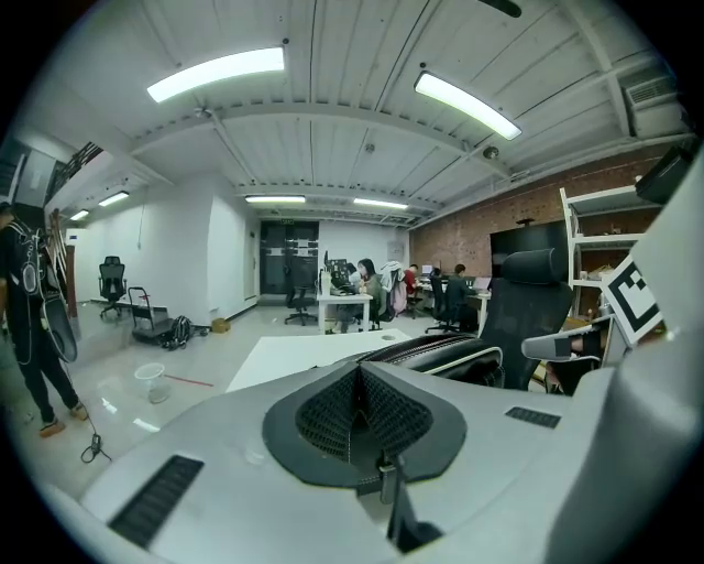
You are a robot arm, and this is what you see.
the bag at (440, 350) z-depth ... 0.14 m
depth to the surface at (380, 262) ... 4.88 m
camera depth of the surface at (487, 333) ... 0.78 m
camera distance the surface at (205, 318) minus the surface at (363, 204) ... -1.93 m
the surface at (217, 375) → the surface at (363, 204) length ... 4.41 m
